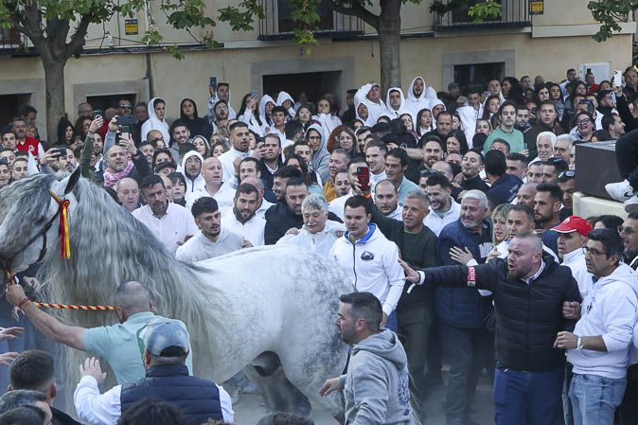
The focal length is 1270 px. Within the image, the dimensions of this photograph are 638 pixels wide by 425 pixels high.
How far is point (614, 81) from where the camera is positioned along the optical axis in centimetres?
2408

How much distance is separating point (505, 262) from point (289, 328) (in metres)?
1.46

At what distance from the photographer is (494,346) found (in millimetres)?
9376

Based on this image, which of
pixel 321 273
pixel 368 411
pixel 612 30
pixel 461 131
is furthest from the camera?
pixel 612 30

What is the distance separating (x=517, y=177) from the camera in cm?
1158

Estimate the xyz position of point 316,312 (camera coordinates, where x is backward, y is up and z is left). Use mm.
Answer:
(-8383, -661, 16)

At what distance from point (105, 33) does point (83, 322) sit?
14026 mm

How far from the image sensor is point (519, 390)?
316 inches

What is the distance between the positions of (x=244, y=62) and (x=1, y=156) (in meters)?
12.9

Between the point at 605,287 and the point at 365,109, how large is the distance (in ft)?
40.2

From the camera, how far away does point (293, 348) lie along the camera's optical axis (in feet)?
27.5

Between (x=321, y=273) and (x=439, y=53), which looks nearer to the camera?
(x=321, y=273)

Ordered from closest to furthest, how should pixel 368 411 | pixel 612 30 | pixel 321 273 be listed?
1. pixel 368 411
2. pixel 321 273
3. pixel 612 30

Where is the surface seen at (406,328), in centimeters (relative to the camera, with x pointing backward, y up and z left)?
(-971, -89, -66)

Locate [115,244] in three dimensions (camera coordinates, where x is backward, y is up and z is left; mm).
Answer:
(-7235, -184, 1161)

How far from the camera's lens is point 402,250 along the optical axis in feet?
32.2

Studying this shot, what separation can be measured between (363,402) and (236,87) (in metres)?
18.6

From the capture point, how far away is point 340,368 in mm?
8487

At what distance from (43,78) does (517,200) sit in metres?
15.3

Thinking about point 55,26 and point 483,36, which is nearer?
point 55,26

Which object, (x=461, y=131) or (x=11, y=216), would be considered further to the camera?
(x=461, y=131)

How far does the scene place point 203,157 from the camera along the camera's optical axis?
1450cm

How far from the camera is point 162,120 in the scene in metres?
19.2
